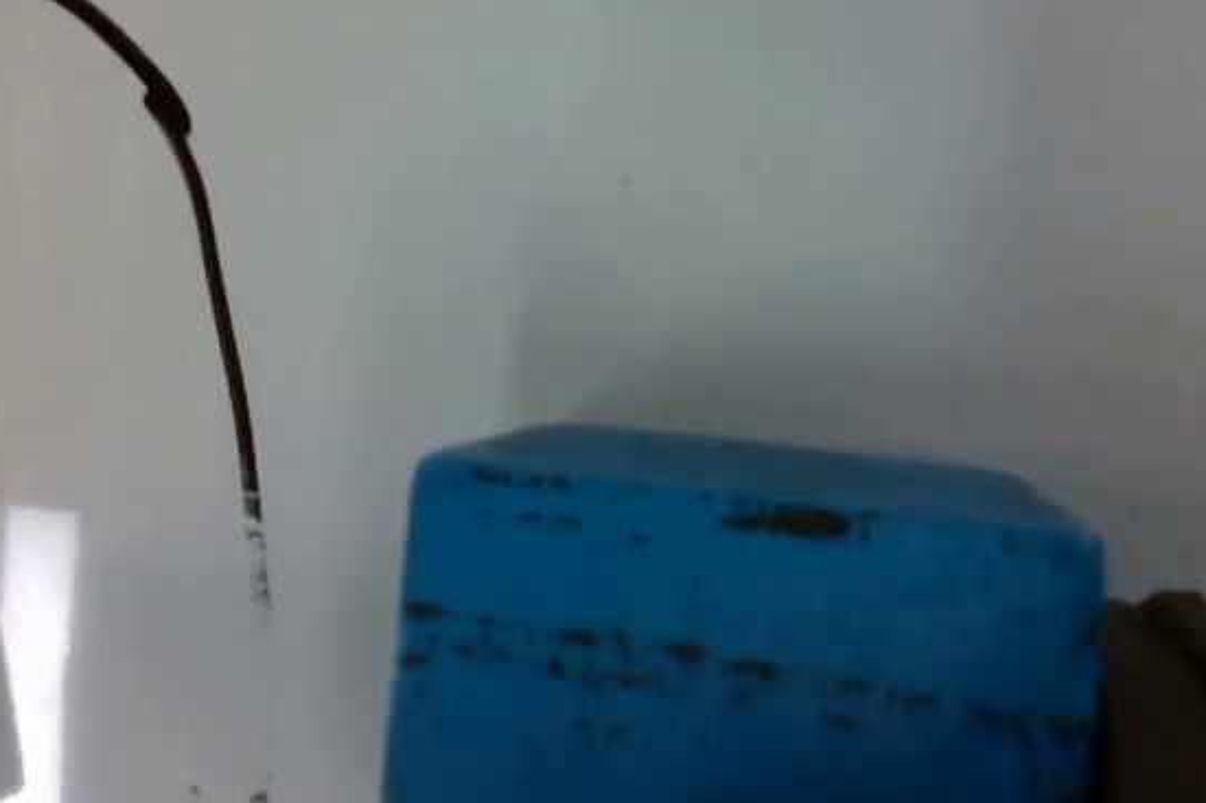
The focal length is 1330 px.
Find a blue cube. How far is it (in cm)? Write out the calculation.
Pixel: (749, 635)
Opposite edges: (399, 623), (1102, 623)
Span in pixels = 1102 − 399 = 703 px
Physical span ≈ 5.2 cm
Depth = focal length × physical span ÷ span in pixels = 1330 × 5.2 ÷ 703 = 9.8 cm
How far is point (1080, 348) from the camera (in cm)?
14.3
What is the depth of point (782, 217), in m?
0.148
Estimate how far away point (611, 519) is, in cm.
10.3
